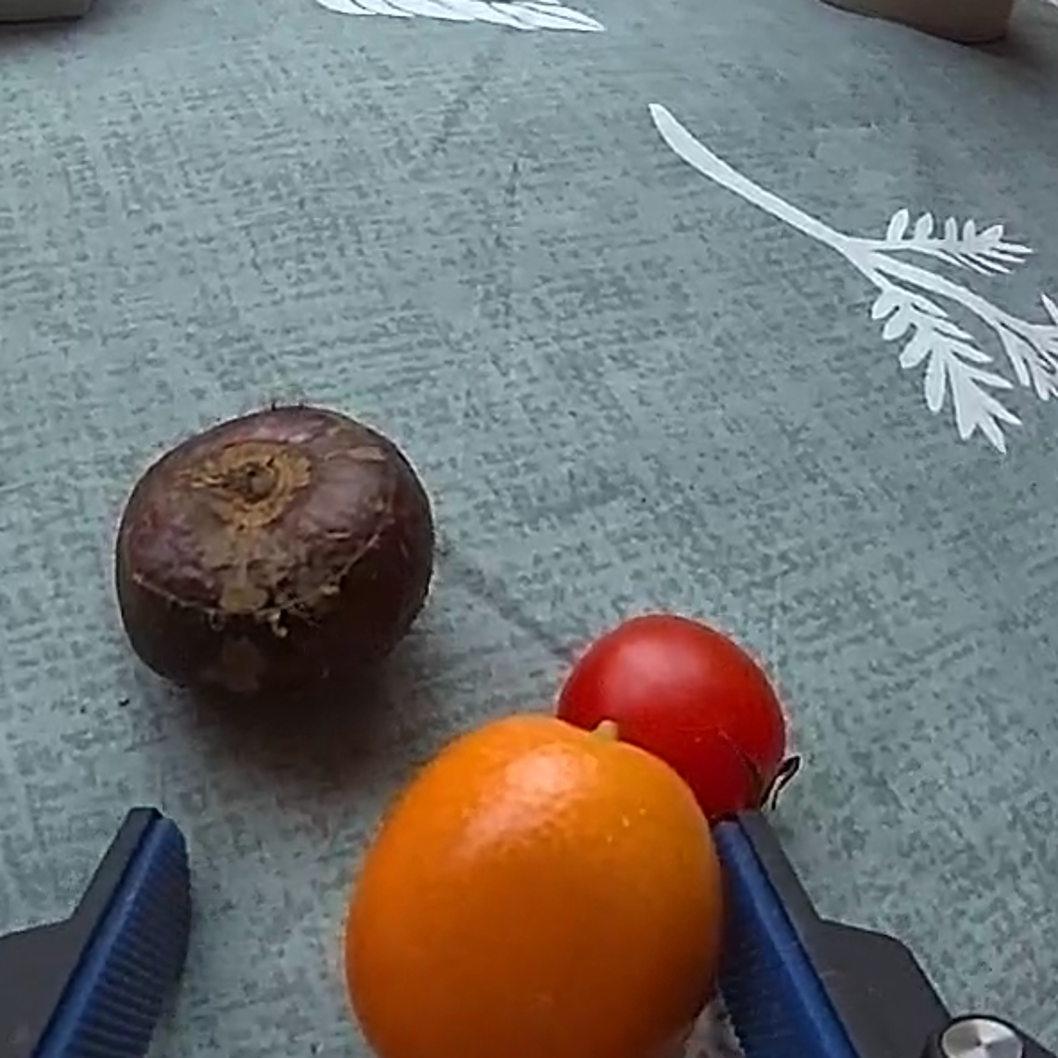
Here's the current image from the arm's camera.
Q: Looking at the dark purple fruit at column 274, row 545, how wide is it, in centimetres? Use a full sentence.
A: The dark purple fruit at column 274, row 545 measures 3.9 centimetres across.
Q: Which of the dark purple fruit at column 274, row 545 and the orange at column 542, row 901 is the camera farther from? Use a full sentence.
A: Ranking the dark purple fruit at column 274, row 545 and the orange at column 542, row 901 by depth, the farther comes out as the dark purple fruit.
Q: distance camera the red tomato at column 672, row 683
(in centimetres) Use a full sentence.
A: The red tomato at column 672, row 683 sits 12.2 centimetres from the camera.
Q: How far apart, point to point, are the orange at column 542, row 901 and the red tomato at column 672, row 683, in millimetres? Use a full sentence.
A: The orange at column 542, row 901 and the red tomato at column 672, row 683 sit about 39 millimetres from each other.
